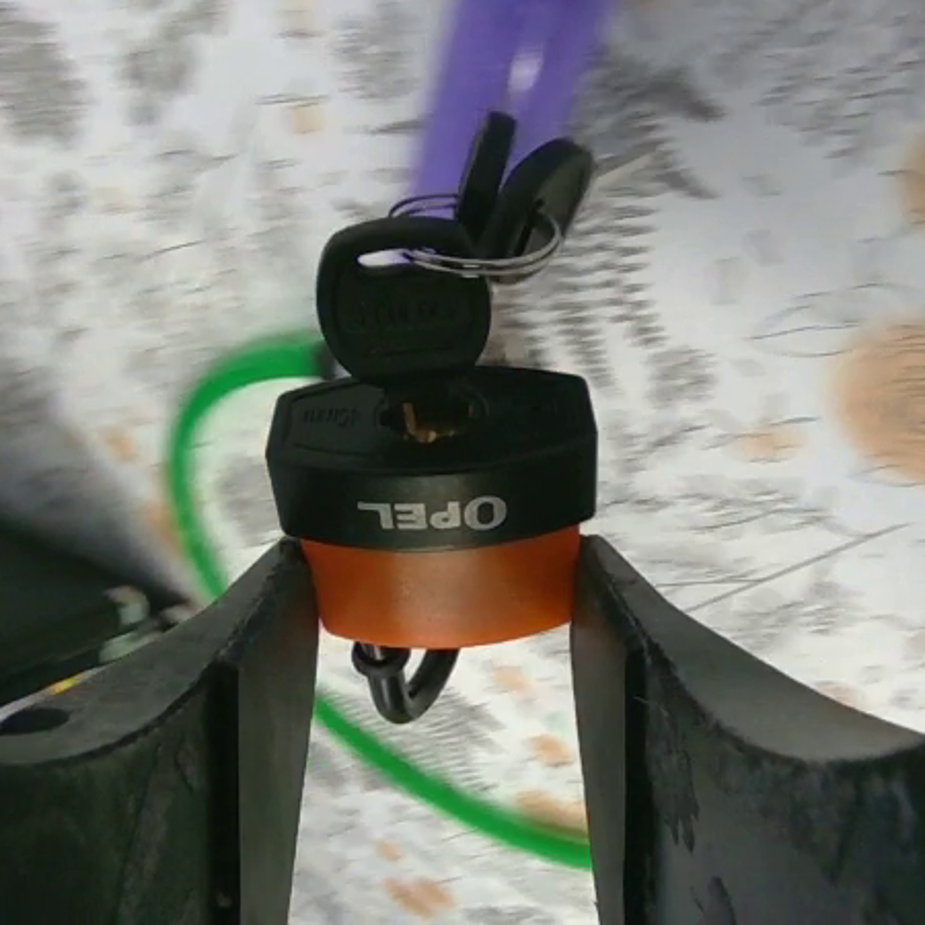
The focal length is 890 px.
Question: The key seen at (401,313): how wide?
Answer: 2.2 cm wide.

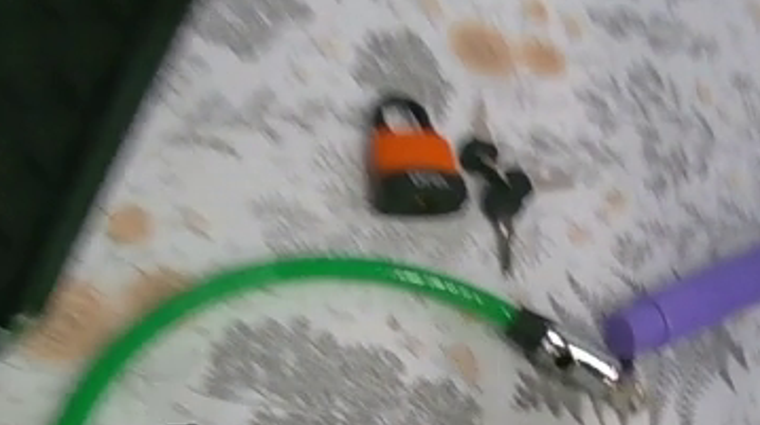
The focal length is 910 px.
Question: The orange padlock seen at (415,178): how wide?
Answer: 4.3 cm wide.

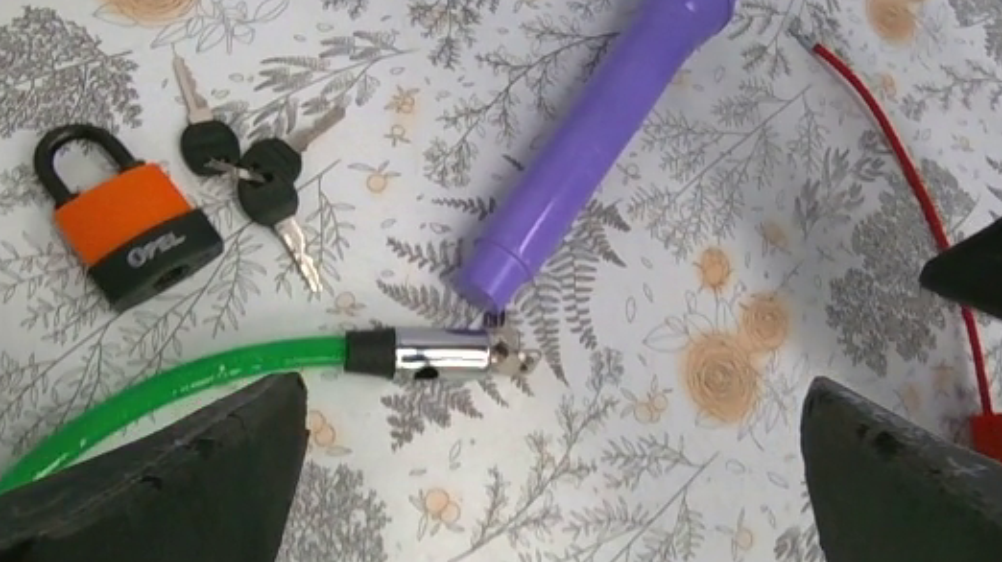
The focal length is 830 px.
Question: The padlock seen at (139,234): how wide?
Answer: 4.2 cm wide.

